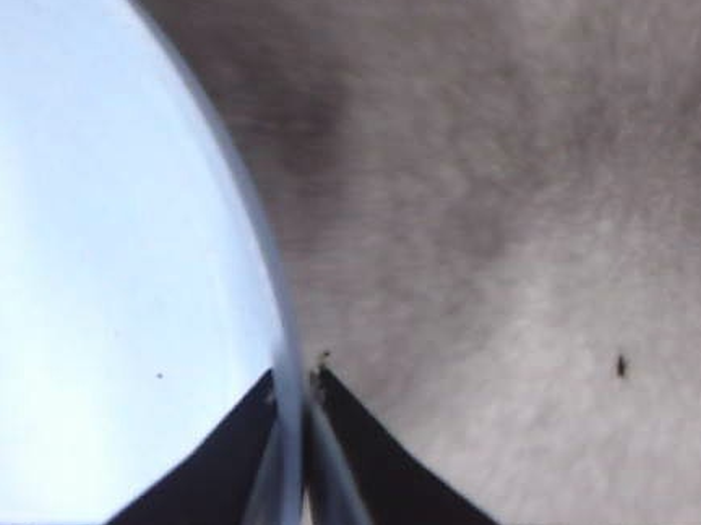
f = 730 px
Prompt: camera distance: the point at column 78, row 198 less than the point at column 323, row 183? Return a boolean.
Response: true

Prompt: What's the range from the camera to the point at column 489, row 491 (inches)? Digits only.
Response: 7.6

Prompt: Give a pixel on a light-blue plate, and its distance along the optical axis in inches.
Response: column 8, row 232, 6.9 inches

